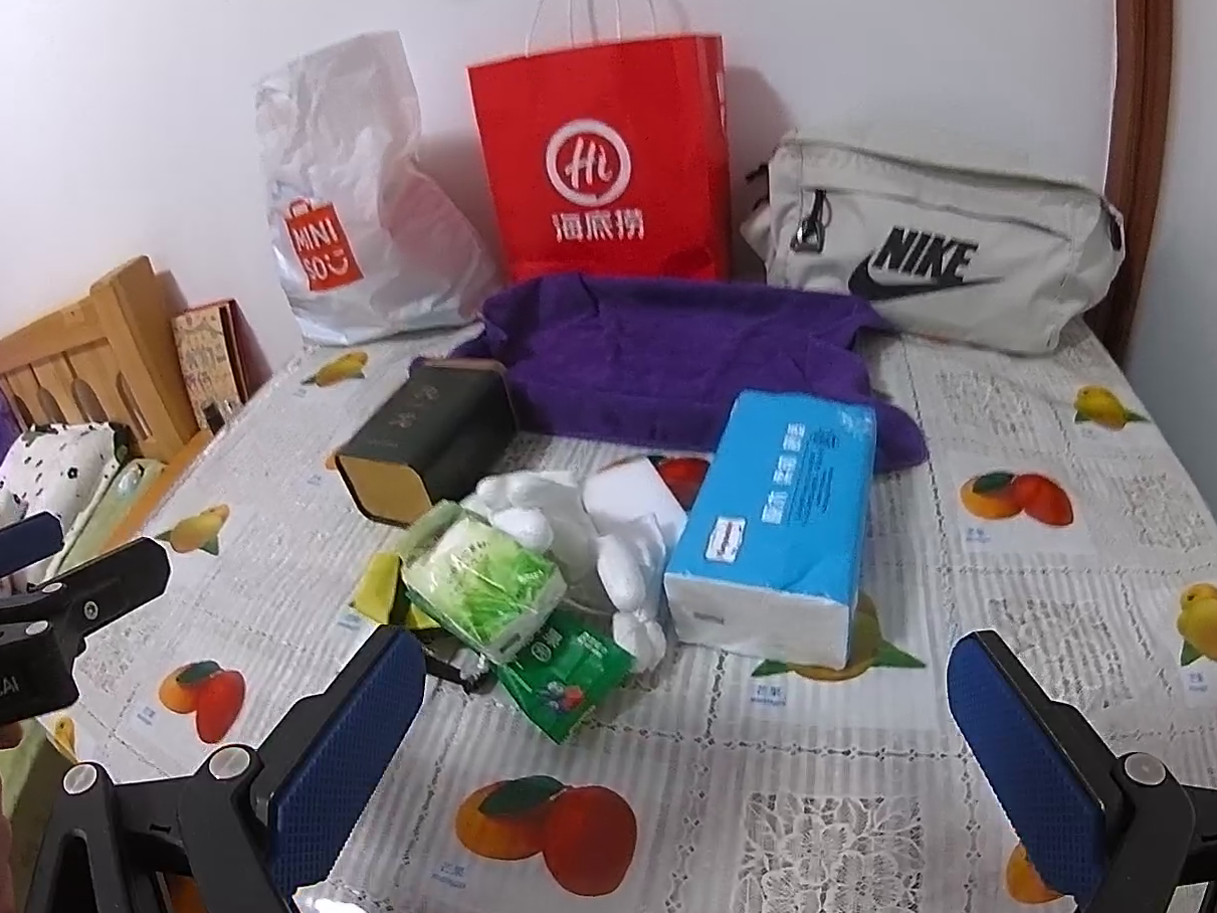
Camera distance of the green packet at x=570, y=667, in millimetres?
276 millimetres

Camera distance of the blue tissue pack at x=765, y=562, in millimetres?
278 millimetres

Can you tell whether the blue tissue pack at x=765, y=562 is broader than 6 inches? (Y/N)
N

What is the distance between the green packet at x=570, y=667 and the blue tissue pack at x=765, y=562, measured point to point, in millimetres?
104 millimetres

